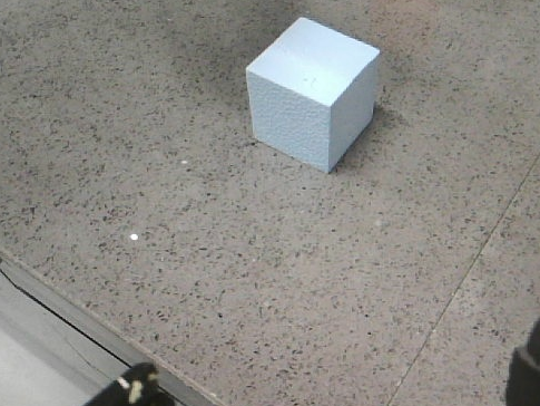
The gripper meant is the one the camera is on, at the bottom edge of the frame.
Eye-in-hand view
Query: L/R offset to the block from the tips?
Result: Left by 1.2 cm
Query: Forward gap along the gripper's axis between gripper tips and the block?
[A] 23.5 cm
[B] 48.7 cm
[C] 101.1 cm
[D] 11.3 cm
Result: A
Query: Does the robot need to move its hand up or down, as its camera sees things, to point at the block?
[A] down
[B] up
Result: B
